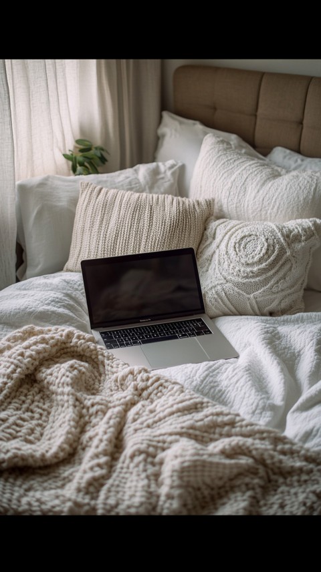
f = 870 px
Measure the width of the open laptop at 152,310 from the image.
1.1 ft
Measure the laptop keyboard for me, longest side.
0.9 ft
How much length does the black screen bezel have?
1.0 ft
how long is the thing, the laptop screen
1.0 ft
